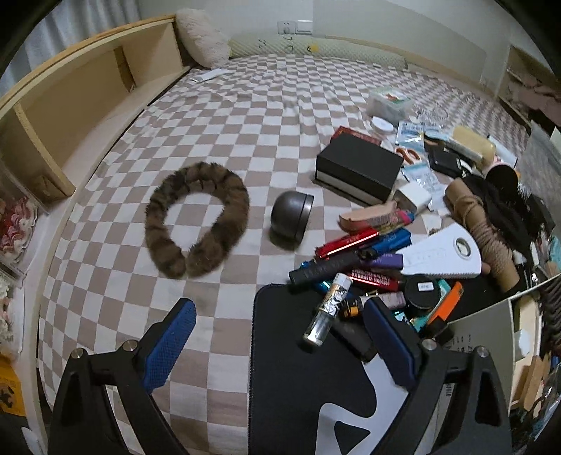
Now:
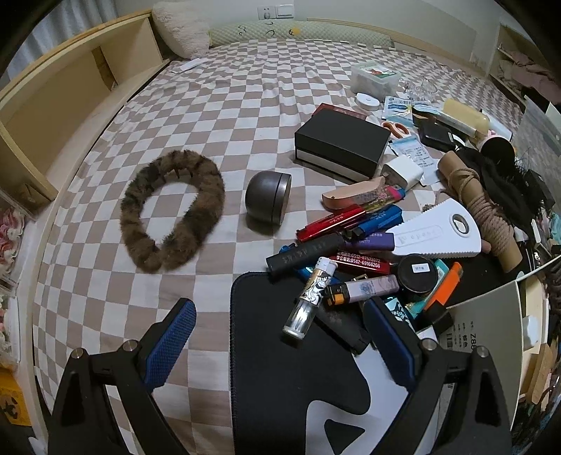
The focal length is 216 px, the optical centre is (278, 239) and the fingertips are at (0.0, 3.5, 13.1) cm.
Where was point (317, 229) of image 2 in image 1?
[335, 247]
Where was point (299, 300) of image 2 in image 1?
[318, 311]
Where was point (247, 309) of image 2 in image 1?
[268, 317]
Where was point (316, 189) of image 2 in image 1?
[334, 210]
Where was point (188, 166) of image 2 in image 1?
[214, 179]
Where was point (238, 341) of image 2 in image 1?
[258, 346]
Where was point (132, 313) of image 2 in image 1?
[153, 315]
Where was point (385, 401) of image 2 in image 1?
[389, 406]
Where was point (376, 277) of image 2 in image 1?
[385, 293]
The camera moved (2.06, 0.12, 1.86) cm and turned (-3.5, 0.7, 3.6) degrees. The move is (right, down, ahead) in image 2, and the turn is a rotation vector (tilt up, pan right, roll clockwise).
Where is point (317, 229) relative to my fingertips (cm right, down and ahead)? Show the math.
Same point in image 1: (335, 247)
Lens distortion: small
With the camera's turn undone = (335, 247) rotated by (3.5, -0.7, -3.6) degrees = (332, 230)
Shift in x = 332 - 317 = 15 px
Pixels from centre = 332 - 278 = 54 px
Depth = (focal length · move right - pixels from centre · move ahead) / shift = (216 · 2.06 - 54 · 1.86) / 15 = (444.96 - 100.44) / 15 = 344.52 / 15 = 23.0 cm
Right of the camera = (x - centre x) · depth / focal length = (317 - 278) · 23.0 / 216 = 4.2 cm
Down from the camera = (y - centre y) · depth / focal length = (229 - 239) · 23.0 / 216 = -1.1 cm
Offset = (right, down, depth) - fingertips = (4.2, -1.1, 23.0) - (0.0, 3.5, 13.1) = (4.2, -4.6, 9.9) cm
Between the fingers? no
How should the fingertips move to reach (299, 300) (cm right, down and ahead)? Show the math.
Same point in image 1: (318, 311)
Lens distortion: small
With the camera's turn undone = (318, 311) rotated by (3.5, -0.7, -3.6) degrees = (319, 294)
Shift in x = 319 - 299 = 20 px
Pixels from centre = 319 - 278 = 41 px
Depth = (focal length · move right - pixels from centre · move ahead) / shift = (216 · 2.06 - 41 · 1.86) / 20 = (444.96 - 76.26) / 20 = 368.7 / 20 = 18.4 cm
Right of the camera ≈ 1.8 cm
Down from the camera ≈ 5.4 cm
Offset = (right, down, depth) - fingertips = (1.8, 5.4, 18.4) - (0.0, 3.5, 13.1) = (1.8, 1.9, 5.3) cm
Between the fingers? no
